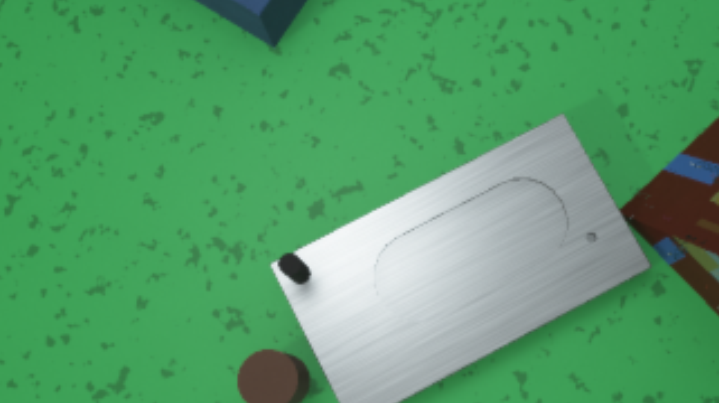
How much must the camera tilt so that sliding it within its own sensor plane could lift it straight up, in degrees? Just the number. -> 78
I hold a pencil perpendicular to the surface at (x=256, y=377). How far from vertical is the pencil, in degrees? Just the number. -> 0
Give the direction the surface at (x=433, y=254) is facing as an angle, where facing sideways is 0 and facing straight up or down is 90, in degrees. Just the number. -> 90
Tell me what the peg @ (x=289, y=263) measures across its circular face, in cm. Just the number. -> 0.9
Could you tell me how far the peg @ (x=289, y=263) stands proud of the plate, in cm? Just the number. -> 3.0
